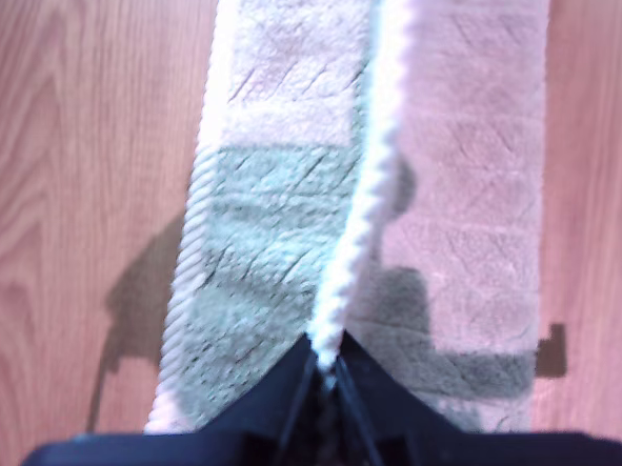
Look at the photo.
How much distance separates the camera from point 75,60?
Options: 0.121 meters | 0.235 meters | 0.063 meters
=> 0.235 meters
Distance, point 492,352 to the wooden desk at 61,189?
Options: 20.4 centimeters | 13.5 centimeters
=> 20.4 centimeters
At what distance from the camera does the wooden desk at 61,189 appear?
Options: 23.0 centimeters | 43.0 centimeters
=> 23.0 centimeters
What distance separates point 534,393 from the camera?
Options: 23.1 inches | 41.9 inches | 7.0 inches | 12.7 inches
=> 7.0 inches
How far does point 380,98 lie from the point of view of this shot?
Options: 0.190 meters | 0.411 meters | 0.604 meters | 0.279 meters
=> 0.190 meters
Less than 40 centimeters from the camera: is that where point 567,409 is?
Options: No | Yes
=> Yes
